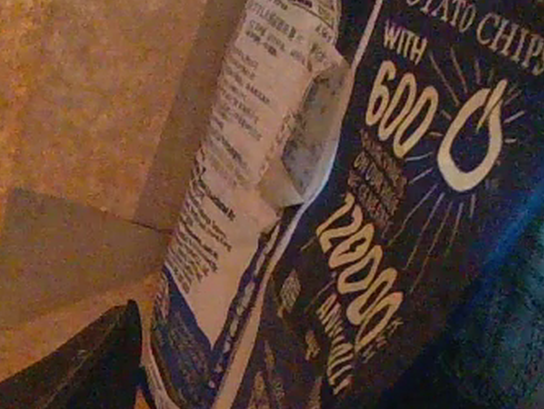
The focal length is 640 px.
closer one? the spot at (539, 85) / the spot at (103, 295) The spot at (539, 85)
closer one? the spot at (461, 236) / the spot at (136, 344) The spot at (461, 236)
closer one? the spot at (131, 396) / the spot at (445, 195) The spot at (445, 195)
The dark blue foil chips packet near (432, 174) — depth? 9.7 cm
At what distance from the camera does the spot at (523, 110) appear? 8.6 cm
How far is it from the spot at (103, 295) over to the spot at (445, 195)? 11.5 cm
Please determine how far apart the dark blue foil chips packet near (432, 174) and the spot at (539, 85) are. 1.9 cm
